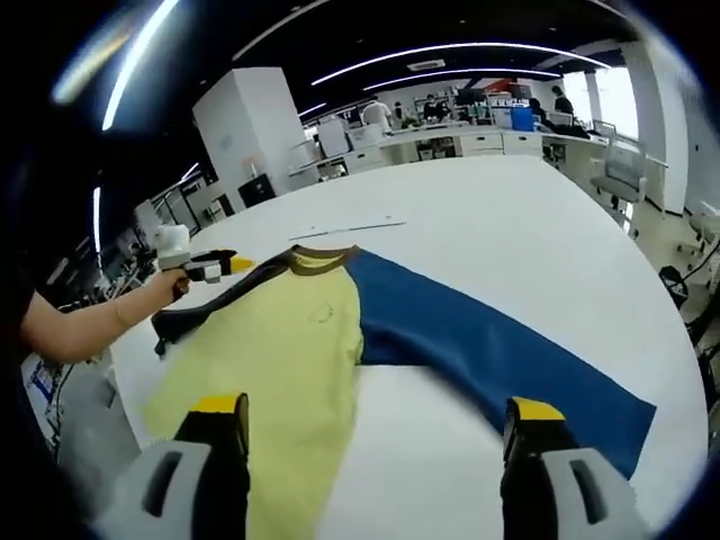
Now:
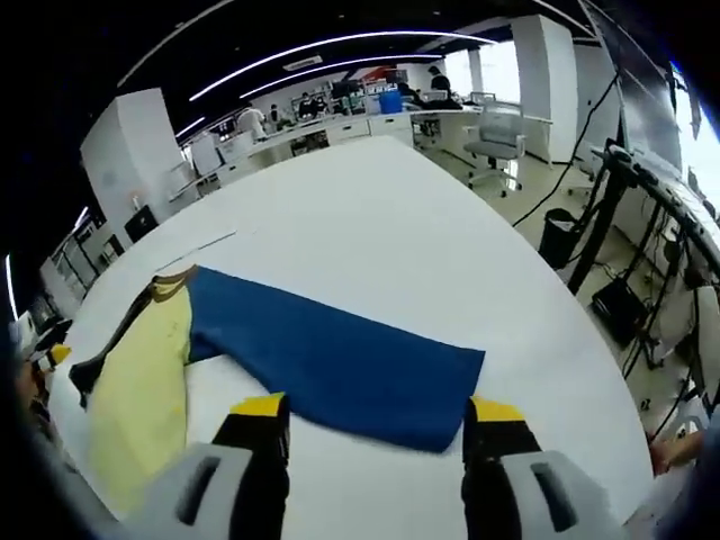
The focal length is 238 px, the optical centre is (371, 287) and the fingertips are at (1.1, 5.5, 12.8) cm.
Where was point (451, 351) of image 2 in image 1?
[634, 402]
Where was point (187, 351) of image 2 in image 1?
[360, 348]
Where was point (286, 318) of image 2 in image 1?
[483, 331]
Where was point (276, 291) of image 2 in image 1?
[463, 297]
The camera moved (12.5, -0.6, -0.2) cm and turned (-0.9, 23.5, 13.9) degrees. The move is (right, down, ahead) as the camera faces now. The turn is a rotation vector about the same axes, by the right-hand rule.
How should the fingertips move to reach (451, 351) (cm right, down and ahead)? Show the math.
Match in image 1: (634, 402)
Lens distortion: too large to triangulate
Estimated depth: about 17.0 cm
Right of the camera: about 6.1 cm
Down from the camera: about 4.9 cm
Offset = (right, down, depth) - fingertips = (6.1, 4.9, 17.0) - (1.1, 5.5, 12.8) = (5.0, -0.6, 4.2) cm
Between the fingers? no
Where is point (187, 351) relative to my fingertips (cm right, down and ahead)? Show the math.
Match in image 1: (360, 348)
Lens distortion: too large to triangulate
Estimated depth: about 20.5 cm
Right of the camera: about -21.2 cm
Down from the camera: about 7.4 cm
Offset = (right, down, depth) - fingertips = (-21.2, 7.4, 20.5) - (1.1, 5.5, 12.8) = (-22.3, 1.9, 7.7) cm
Between the fingers? no
